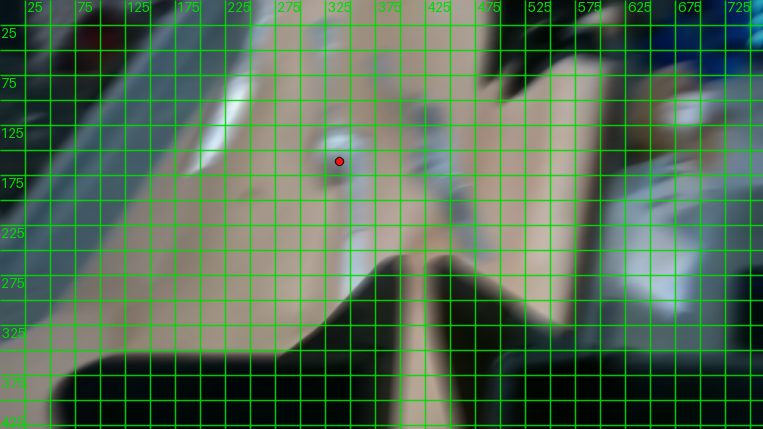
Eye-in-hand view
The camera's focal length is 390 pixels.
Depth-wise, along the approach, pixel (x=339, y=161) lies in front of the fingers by 32 centimetres.
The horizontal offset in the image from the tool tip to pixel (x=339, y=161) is 6 centimetres left.
